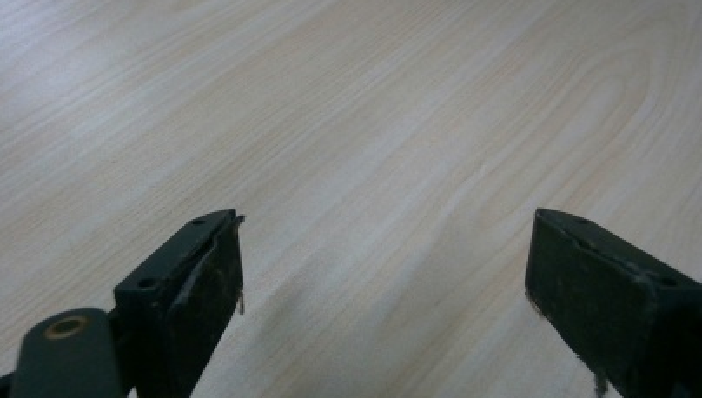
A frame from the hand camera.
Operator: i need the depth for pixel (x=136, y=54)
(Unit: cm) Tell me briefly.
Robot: About 17.2 centimeters from the camera.
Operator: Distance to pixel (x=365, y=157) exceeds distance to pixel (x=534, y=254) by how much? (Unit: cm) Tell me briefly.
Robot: Just about 5.4 centimeters.
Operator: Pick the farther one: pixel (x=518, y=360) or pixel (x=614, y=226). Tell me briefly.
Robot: Pixel (x=614, y=226) lies farther out.
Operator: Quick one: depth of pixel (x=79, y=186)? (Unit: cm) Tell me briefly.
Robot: Maybe 13.9 centimeters.
